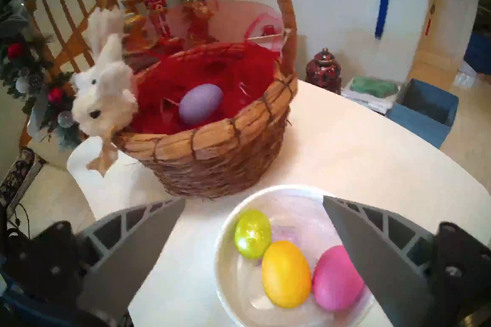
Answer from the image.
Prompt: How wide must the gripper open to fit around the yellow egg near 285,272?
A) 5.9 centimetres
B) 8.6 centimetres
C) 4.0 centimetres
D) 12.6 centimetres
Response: C) 4.0 centimetres

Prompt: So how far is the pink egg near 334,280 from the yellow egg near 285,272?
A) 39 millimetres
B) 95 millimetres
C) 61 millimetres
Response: A) 39 millimetres

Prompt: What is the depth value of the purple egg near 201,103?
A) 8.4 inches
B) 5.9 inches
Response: A) 8.4 inches

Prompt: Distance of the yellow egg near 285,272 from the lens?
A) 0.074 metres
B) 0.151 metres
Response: B) 0.151 metres

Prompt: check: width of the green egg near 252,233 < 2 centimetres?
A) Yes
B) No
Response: B) No

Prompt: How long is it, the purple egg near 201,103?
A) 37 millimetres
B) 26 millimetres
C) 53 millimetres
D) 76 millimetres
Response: C) 53 millimetres

